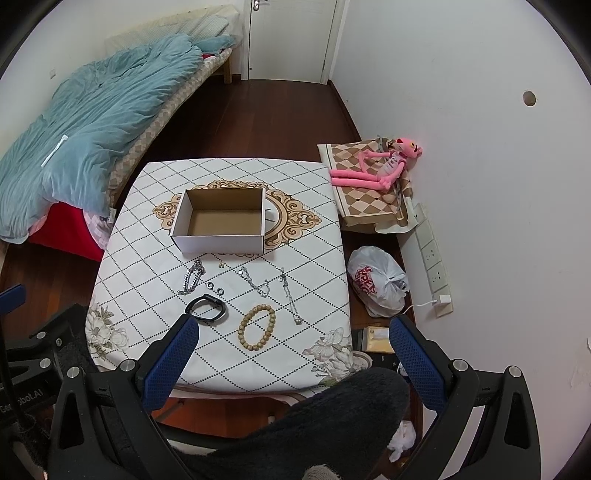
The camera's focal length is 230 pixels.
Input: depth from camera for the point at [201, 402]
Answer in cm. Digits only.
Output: 63.1
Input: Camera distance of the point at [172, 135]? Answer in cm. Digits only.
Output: 131.1
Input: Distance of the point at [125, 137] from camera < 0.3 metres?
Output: nope
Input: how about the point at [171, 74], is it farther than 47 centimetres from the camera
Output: yep
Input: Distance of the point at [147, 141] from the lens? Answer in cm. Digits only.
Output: 67.1
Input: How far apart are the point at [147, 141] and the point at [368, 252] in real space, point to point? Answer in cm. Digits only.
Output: 99.7
